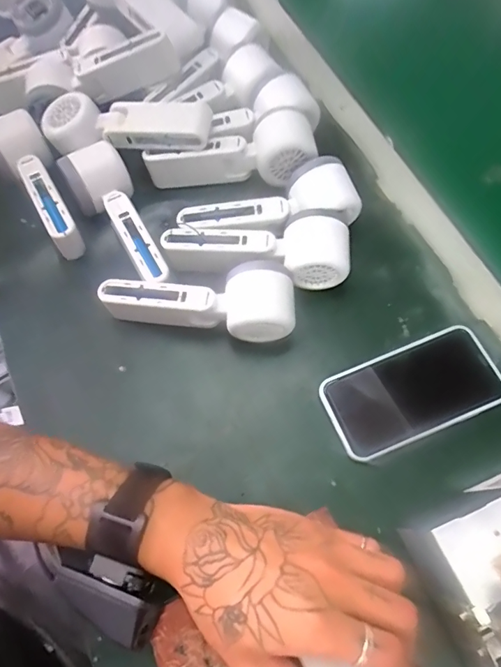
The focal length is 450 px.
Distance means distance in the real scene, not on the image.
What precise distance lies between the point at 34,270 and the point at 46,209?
64mm

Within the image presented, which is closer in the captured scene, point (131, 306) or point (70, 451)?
point (70, 451)

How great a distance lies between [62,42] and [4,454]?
1.400 feet

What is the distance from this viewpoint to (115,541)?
0.897ft

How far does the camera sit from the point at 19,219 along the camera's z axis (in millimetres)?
440

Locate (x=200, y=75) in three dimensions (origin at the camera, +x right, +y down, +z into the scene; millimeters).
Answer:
(-52, -269, 476)

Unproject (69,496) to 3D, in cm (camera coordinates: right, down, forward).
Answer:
(-11.6, 10.4, 28.4)

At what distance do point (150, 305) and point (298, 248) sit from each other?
137mm

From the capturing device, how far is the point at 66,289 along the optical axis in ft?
1.424

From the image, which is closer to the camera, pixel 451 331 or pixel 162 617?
pixel 162 617

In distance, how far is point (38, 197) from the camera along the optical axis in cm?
40.5

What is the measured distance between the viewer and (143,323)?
0.407 metres

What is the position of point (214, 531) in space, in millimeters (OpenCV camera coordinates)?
(-22, 121, 274)

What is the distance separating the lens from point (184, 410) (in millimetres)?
390

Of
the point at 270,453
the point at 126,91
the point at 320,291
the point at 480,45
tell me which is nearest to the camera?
the point at 270,453

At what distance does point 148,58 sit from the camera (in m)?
0.448

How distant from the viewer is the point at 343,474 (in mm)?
365

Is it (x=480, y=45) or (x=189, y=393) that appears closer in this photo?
(x=189, y=393)

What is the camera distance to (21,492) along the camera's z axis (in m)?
0.283

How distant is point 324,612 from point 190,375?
0.715ft

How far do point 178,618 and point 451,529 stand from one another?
7.18 inches

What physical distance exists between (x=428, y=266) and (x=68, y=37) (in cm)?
43.9

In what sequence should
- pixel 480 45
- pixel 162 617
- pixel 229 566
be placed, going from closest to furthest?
pixel 229 566 → pixel 162 617 → pixel 480 45
